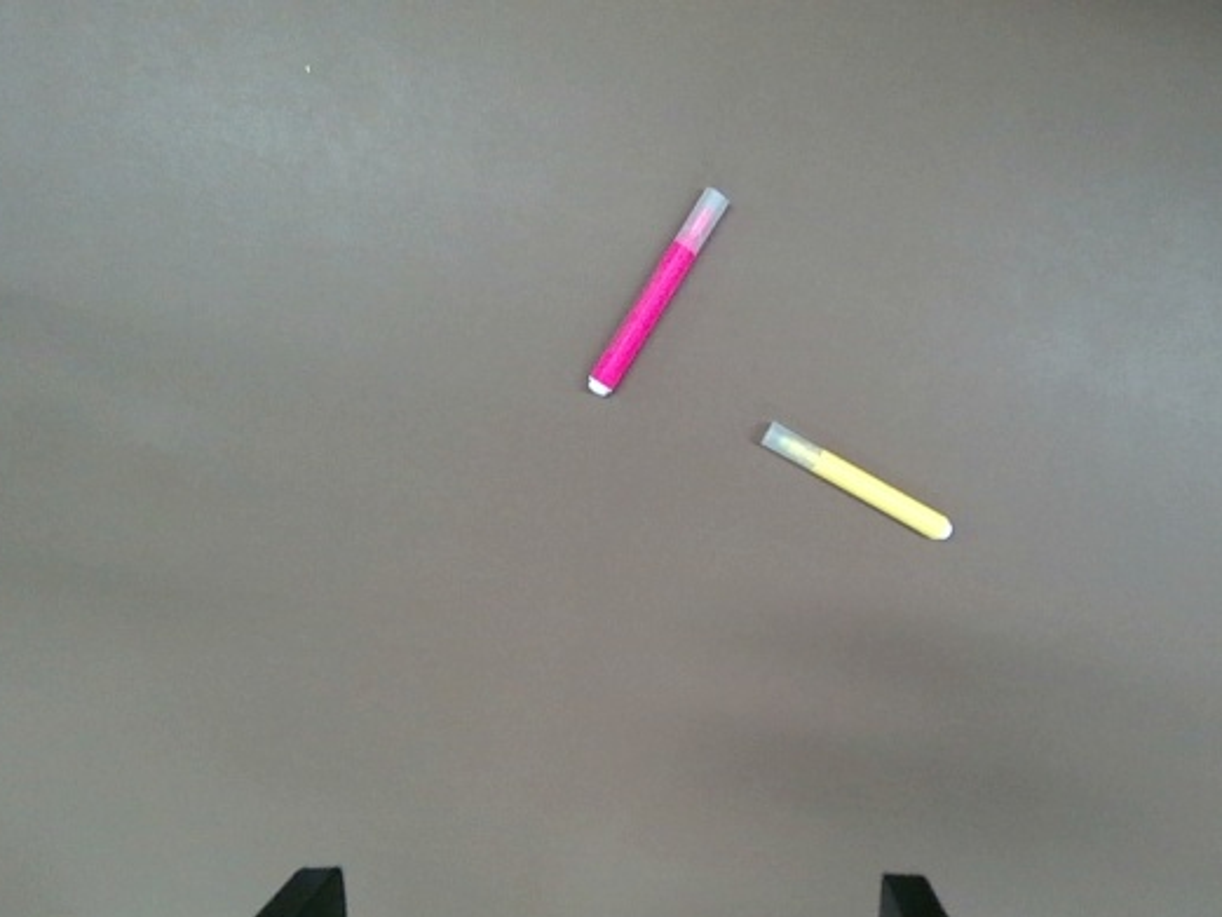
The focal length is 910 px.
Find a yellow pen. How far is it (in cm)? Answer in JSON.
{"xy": [779, 439], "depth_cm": 55.5}
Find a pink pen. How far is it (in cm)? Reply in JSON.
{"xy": [711, 205], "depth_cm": 51.7}
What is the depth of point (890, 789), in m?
0.618
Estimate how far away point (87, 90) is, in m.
0.497
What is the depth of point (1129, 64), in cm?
52.0
